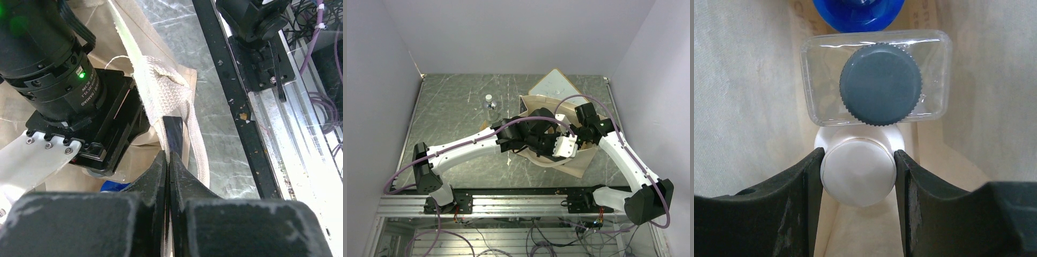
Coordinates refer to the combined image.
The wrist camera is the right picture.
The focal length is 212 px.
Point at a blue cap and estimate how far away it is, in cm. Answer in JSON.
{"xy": [857, 10], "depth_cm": 11.1}
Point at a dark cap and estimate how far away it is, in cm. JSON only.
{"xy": [876, 80], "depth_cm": 8.6}
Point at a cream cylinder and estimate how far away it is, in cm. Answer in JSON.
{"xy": [859, 160], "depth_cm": 12.4}
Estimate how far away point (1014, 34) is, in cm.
11.3
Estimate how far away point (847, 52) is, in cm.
9.6
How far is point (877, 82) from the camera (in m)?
0.086
